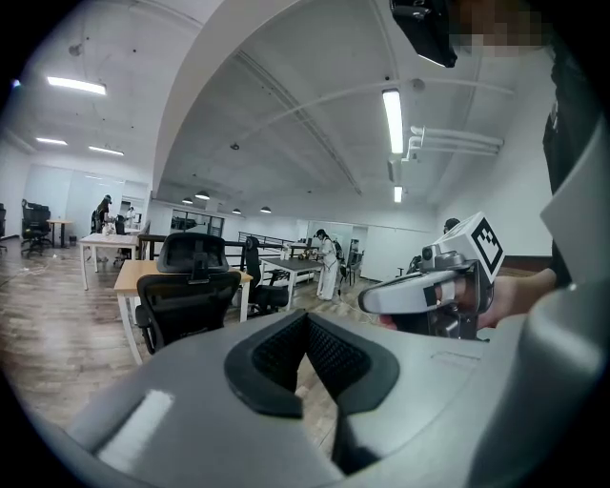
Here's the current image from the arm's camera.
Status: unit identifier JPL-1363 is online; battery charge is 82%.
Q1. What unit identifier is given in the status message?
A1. The unit identifier given is JPL-1363.

Q2. nearer the camera? pixel (417, 249) or pixel (207, 209)
Use a full sentence.
A2. Weighing pixel (417, 249) against pixel (207, 209) for camera distance, the nearer is pixel (417, 249).

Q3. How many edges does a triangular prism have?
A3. Nine edges

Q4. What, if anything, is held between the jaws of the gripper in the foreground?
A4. Nothing

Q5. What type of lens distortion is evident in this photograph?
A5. Fisheye (wide-angle) distortion

Q6. the depth at the dark table near (286, 264)? Measure in cm. No need to be exact. Use a full sentence.
A6. The estimated depth of the dark table near (286, 264) from the camera is 257 centimeters.

Q7. How far from the dark table near (286, 264) is pixel (398, 251)? Measure in cm. No need to be exact. Use a full sentence.
A7. The distance of pixel (398, 251) from the dark table near (286, 264) is about 448 centimeters.

Q8. how far away is pixel (320, 252) from pixel (254, 258)
Measure in cm. No need to be exact. Use a full sentence.
A8. The segment joining pixel (254, 258) and pixel (320, 252) has a length of 155 centimeters.

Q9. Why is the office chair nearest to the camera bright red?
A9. The nearest office chair is not bright red; it is black.

